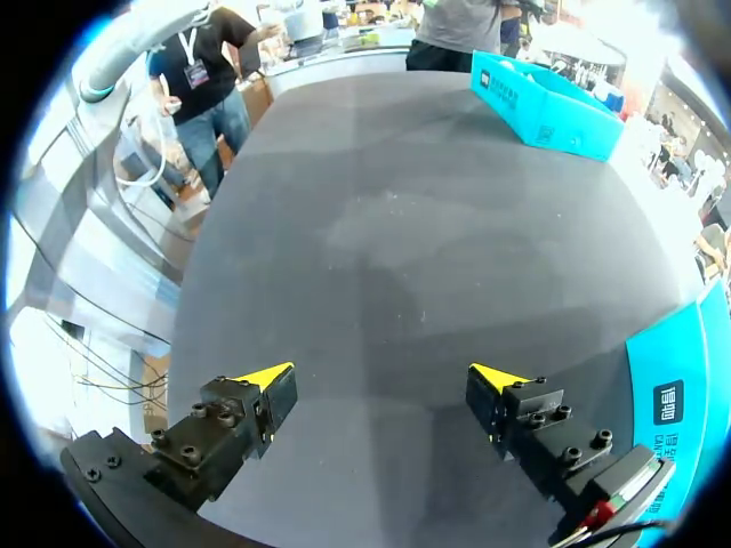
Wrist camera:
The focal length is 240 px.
how much behind the surface at column 369, row 268 is the surface at column 383, row 89 -> approximately 10.5 inches
how much behind the surface at column 496, row 266 is the surface at column 460, row 103 -> approximately 8.3 inches
how much behind the surface at column 356, row 377 is the surface at column 284, row 277 -> approximately 2.2 inches
i need the depth for the surface at column 179, row 301 -> approximately 10.9 inches
